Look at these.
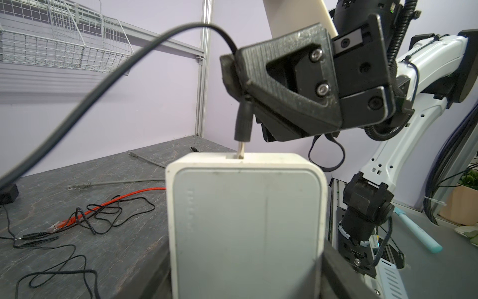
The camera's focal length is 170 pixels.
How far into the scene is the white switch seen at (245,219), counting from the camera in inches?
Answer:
The camera sees the white switch seen at (245,219) at a depth of 2.8 inches.
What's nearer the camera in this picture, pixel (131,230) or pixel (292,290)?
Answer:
Of pixel (292,290) and pixel (131,230), the one nearer the lens is pixel (292,290).
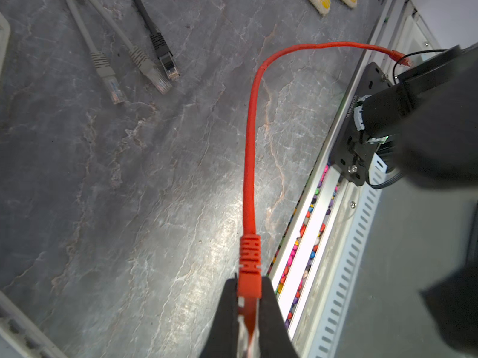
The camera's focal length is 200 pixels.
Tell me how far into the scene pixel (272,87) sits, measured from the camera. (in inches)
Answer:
The distance from the camera to pixel (272,87) comes out to 10.1 inches.
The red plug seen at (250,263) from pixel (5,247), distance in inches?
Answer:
The estimated distance from pixel (5,247) to the red plug seen at (250,263) is 7.5 inches.
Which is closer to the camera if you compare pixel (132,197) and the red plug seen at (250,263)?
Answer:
From the camera's viewpoint, the closer of pixel (132,197) and the red plug seen at (250,263) is the red plug seen at (250,263).
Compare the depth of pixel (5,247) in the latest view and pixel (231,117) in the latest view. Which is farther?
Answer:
When pixel (5,247) in the latest view and pixel (231,117) in the latest view are compared by camera distance, the farther is pixel (231,117) in the latest view.
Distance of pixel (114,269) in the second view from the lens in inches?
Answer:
The distance between the lens and pixel (114,269) in the second view is 7.0 inches.
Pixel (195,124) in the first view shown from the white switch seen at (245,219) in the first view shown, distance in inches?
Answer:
Between pixel (195,124) in the first view shown and the white switch seen at (245,219) in the first view shown, the distance is 37.3 inches.
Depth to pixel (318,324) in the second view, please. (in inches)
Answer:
The distance between the lens and pixel (318,324) in the second view is 10.1 inches.
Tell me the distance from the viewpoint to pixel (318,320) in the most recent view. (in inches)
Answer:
Relative to the camera, pixel (318,320) in the most recent view sits at a depth of 10.1 inches.
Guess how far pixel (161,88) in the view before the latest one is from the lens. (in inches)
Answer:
Pixel (161,88) in the view before the latest one lies at roughly 28.4 inches from the camera.
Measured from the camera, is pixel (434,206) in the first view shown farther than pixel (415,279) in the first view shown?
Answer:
yes
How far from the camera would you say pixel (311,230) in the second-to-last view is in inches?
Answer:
The distance from the camera to pixel (311,230) in the second-to-last view comes out to 2.8 inches.
